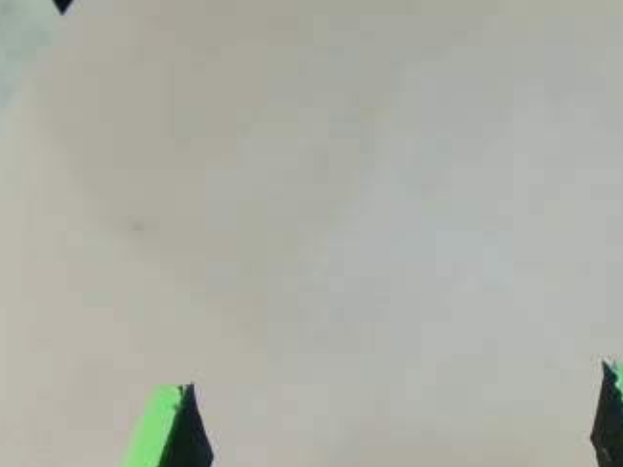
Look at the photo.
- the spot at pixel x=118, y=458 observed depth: 478 mm.
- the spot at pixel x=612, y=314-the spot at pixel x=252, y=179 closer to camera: The spot at pixel x=612, y=314.
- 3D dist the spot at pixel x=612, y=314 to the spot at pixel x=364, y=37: 268 mm.
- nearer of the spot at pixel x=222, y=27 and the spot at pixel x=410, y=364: The spot at pixel x=410, y=364.
